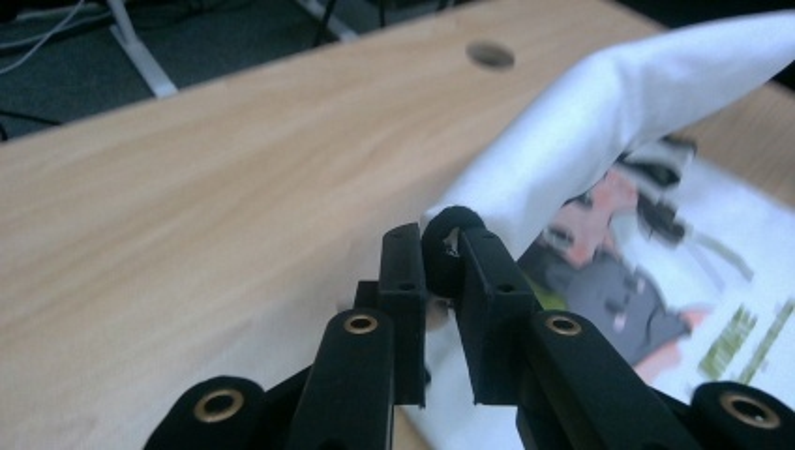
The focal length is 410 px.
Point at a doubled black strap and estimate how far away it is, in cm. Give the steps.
Position in the image: (456, 218)
Edges: (431, 292), (462, 207)
Size in the image = √((462 − 431)² + (292 − 207)²) = 90 px
Actual size ≈ 2.5 cm
Distance from the camera = focal length × actual size / size in the image = 410 × 2.5 / 90 = 11.4 cm
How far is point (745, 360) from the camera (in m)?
0.225
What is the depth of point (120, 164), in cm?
25.7
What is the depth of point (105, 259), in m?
0.217
